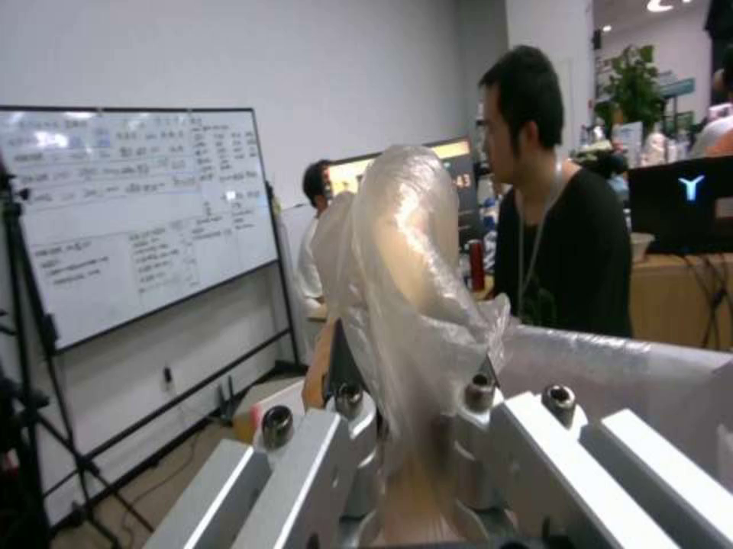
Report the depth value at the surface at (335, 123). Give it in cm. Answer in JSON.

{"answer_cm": 357.0}

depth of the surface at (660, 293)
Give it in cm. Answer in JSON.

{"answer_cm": 111.1}

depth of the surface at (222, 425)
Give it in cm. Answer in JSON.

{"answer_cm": 264.6}

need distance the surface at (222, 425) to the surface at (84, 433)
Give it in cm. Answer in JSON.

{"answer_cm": 81.6}

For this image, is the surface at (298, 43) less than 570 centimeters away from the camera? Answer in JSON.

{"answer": true}

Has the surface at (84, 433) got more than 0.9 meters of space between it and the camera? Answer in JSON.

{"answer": true}

